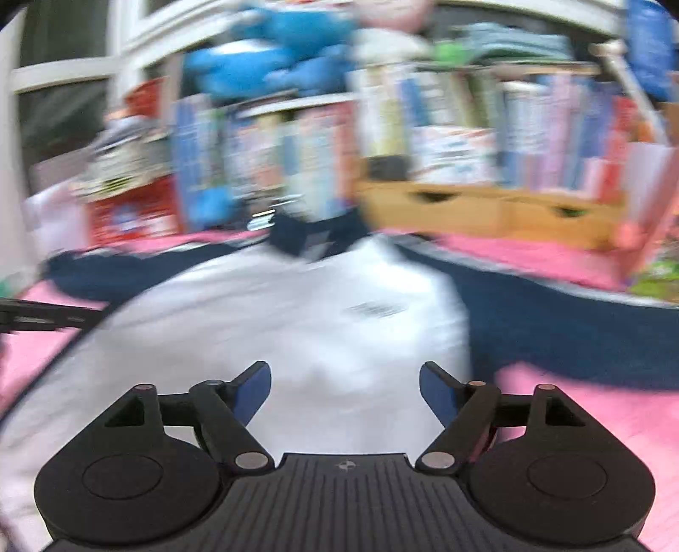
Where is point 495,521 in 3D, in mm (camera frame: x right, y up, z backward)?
(24, -37, -38)

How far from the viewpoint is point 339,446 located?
0.174m

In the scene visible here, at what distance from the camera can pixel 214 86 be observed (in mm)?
475

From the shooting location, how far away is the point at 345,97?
0.462 meters

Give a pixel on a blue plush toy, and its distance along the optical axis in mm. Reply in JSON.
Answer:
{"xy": [276, 54], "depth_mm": 451}

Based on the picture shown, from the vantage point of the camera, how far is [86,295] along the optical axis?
0.376m

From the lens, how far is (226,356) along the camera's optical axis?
0.251m

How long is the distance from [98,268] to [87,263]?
0.068m

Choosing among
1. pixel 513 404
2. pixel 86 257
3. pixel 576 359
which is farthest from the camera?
pixel 86 257

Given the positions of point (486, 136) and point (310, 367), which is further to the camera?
point (486, 136)

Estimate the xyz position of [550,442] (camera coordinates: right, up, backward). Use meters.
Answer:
(0.045, -0.033, -0.056)

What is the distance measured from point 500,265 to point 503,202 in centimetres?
13.5

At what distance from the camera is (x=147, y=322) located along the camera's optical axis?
29.6 cm

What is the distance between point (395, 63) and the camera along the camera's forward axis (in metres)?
0.454

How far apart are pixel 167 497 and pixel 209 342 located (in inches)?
9.60

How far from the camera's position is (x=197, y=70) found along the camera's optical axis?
0.449 m

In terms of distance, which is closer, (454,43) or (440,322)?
(440,322)

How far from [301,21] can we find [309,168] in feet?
0.923

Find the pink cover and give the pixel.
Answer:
[626,418]
